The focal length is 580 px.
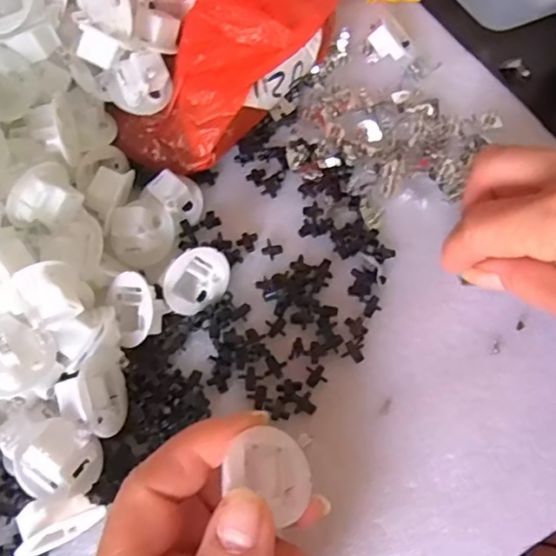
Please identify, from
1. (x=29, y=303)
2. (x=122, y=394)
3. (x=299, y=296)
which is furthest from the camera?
(x=299, y=296)

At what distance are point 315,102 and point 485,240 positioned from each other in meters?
0.146

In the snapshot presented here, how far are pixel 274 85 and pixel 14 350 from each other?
0.182m

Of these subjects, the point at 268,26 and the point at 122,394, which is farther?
the point at 268,26

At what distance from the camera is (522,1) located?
36.5 centimetres

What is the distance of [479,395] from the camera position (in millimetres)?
252

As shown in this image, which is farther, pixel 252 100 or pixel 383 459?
pixel 252 100

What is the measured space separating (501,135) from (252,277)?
0.529 ft

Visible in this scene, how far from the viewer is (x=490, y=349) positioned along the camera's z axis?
0.262 metres

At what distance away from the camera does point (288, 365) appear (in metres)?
0.259

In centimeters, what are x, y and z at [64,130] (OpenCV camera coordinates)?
(-10.0, -6.9, 27.4)

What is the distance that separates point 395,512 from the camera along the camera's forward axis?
231 mm

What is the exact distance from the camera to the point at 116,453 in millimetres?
243

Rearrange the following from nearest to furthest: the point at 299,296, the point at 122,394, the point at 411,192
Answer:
the point at 122,394
the point at 299,296
the point at 411,192

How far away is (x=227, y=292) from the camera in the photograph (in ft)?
0.910

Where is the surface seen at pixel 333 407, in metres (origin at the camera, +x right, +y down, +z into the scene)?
(0.024, 0.056, 0.252)

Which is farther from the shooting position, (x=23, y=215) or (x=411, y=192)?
(x=411, y=192)

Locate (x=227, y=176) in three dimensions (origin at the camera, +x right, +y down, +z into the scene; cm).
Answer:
(-2.7, -5.4, 31.1)

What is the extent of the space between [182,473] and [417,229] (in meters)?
0.168

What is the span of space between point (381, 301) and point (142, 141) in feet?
0.476

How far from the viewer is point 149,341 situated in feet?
0.864

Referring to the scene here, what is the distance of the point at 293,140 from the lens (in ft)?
1.016

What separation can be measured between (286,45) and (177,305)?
133 mm
